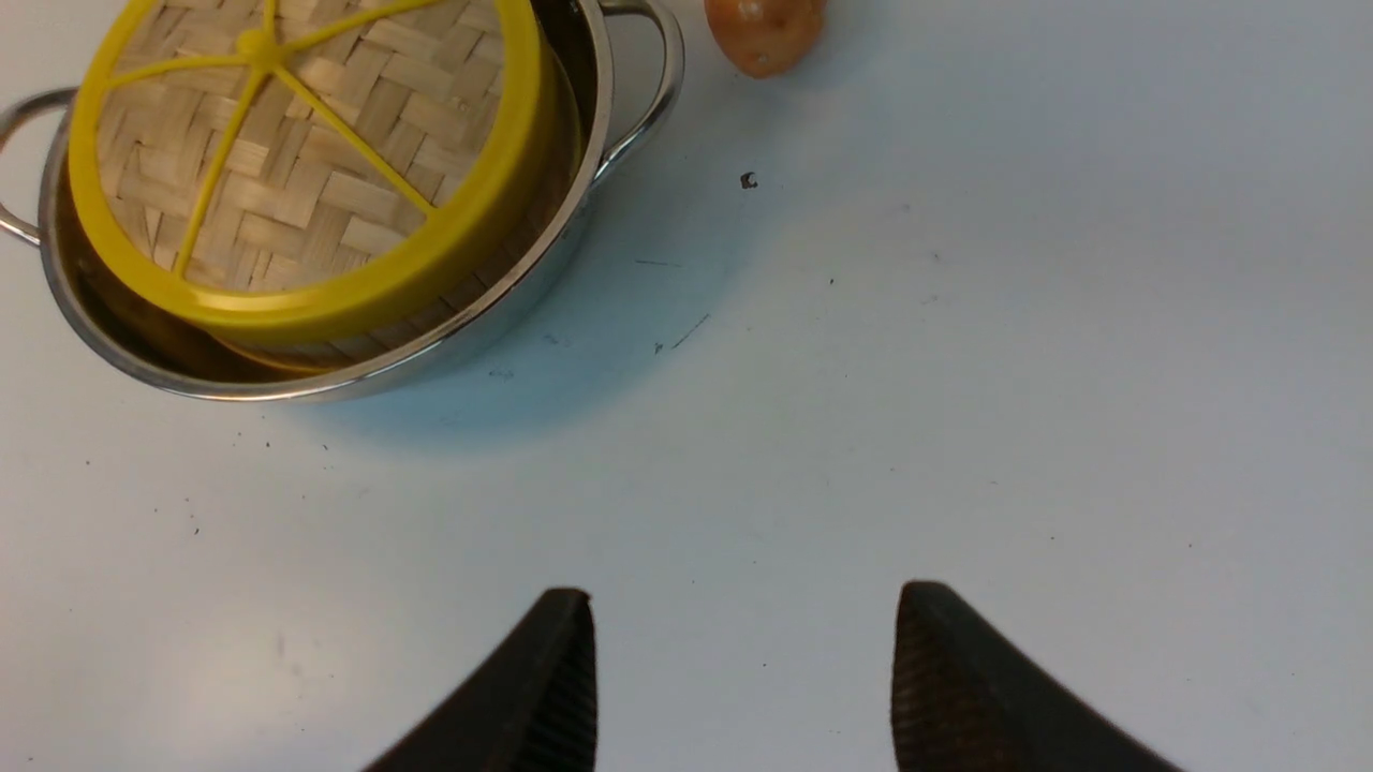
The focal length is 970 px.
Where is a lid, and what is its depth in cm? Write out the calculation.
Location: (312, 135)
Endpoints: (70, 171), (540, 171)
Span in the image = 540 - 70 = 470 px
True span ~ 20.7 cm
Distance from the camera = focal length * true span / span in the image = 970 * 20.7 / 470 = 42.7 cm
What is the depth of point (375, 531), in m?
0.445
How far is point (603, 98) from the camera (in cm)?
42.5
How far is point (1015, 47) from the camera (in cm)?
48.5
